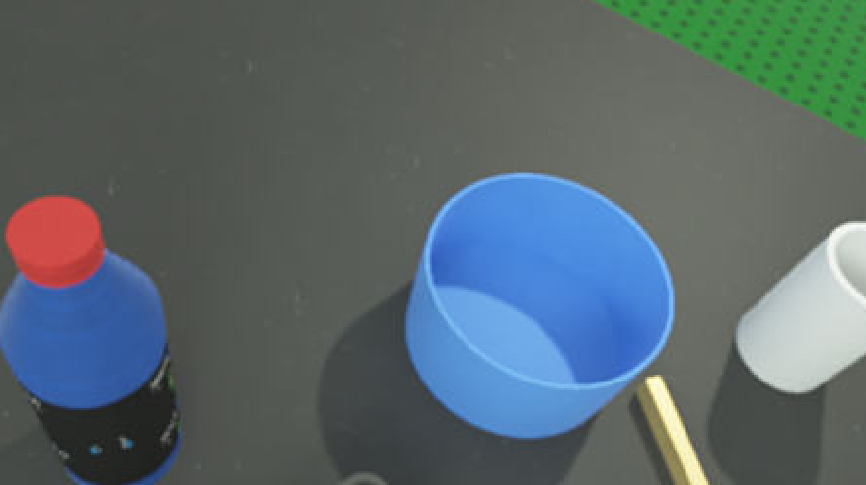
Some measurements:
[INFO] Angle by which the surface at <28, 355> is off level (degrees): 64
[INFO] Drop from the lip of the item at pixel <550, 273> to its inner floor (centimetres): 7
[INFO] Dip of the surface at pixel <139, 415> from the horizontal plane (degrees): 90
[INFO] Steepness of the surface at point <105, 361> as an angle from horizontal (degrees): 64
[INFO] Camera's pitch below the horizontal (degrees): 52
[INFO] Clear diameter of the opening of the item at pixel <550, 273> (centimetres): 14
